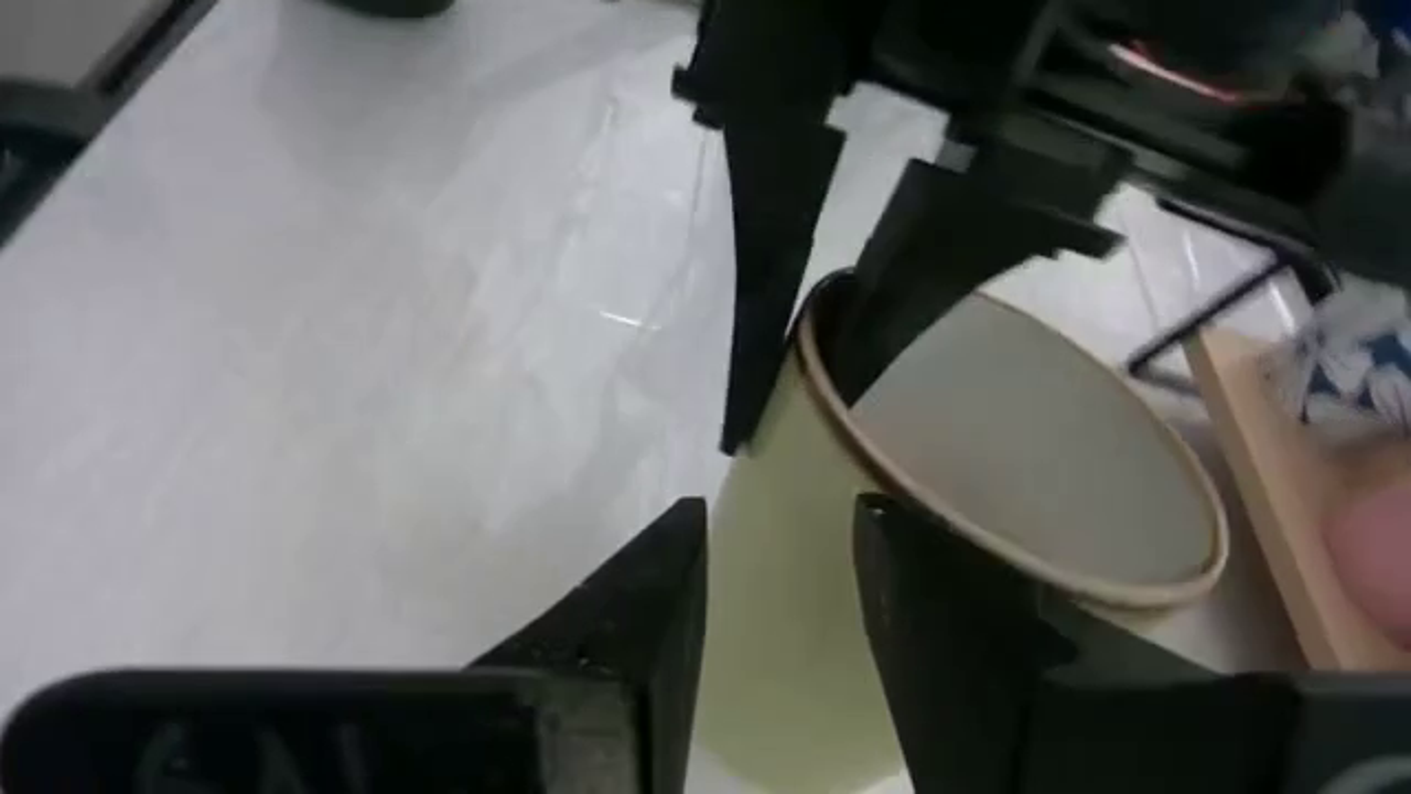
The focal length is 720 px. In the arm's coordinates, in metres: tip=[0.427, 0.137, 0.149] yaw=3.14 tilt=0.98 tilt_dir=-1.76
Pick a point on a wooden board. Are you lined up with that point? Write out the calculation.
Wooden board: at (1301, 481)
Spot straight below the gripper: (619, 710)
Offset right in the picture: about 0.309 m
Offset up in the picture: about 0.109 m
Picture right, in the arm's axes = (cos(yaw), sin(yaw)) = (cos(3.14), sin(3.14)) = (-1.000, 0.002)
Picture up, in the arm's axes = (-sin(yaw), cos(yaw)) = (-0.002, -1.000)
Move = offset right * picture right + offset up * picture up = 0.309 * (-1.000, 0.002) + 0.109 * (-0.002, -1.000) = (-0.309, -0.108) m
New position = tip + move = (0.427, 0.137) + (-0.309, -0.108) = (0.118, 0.029) m
Length of the move = sqrt((-0.309)^2 + (-0.108)^2) = 0.327 m
Lined up (within 0.02 m)? 0.327 >= 0.02, so no
